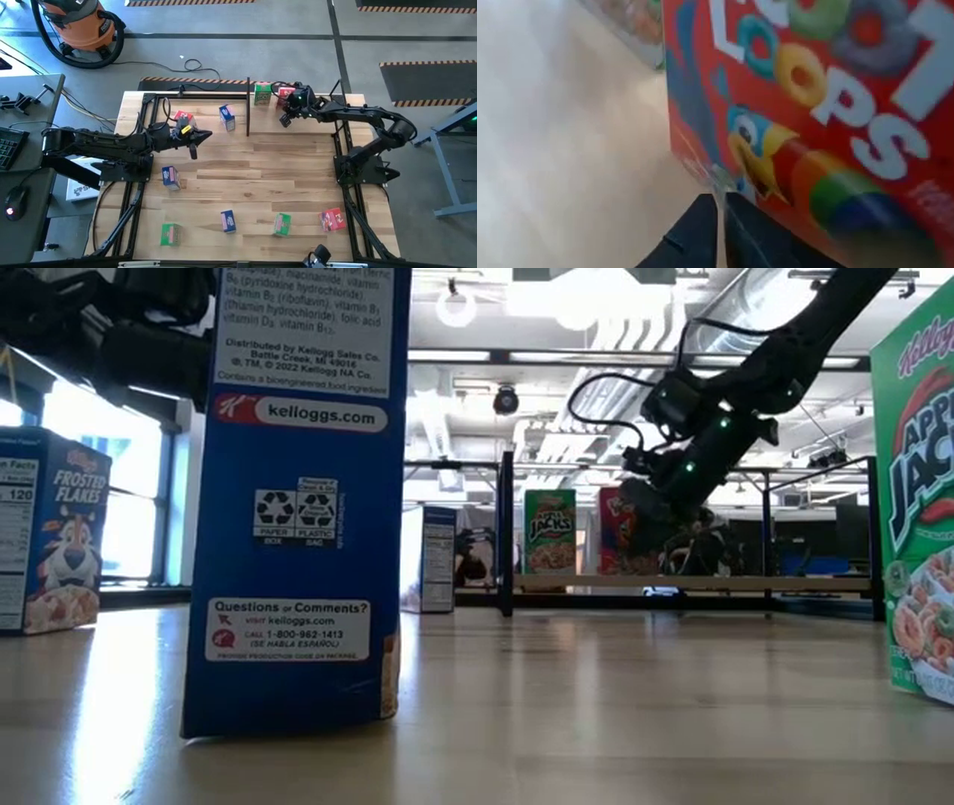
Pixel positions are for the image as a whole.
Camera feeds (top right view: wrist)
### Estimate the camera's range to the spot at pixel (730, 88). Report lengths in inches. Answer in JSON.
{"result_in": 3.6}

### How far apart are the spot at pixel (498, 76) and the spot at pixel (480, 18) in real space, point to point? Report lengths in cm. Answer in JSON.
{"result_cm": 3.5}

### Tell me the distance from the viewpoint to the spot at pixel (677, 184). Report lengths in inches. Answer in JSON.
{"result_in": 5.6}

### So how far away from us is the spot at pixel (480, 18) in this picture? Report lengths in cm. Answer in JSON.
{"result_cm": 16.6}

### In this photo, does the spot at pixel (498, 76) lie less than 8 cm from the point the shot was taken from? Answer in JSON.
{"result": false}

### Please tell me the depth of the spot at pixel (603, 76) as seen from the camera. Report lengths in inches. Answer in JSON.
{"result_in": 6.2}

